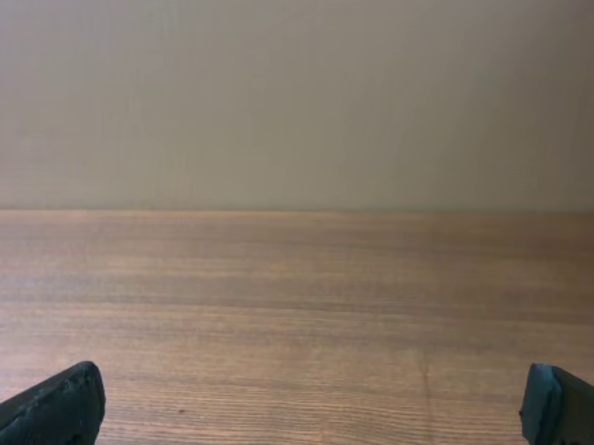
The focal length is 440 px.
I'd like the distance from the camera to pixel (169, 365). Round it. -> The depth is 37 centimetres.
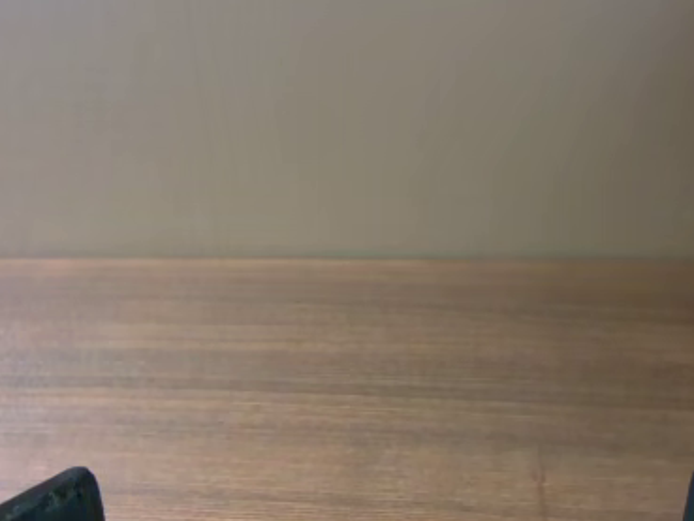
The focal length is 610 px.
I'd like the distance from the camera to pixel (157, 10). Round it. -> The depth is 57 centimetres.
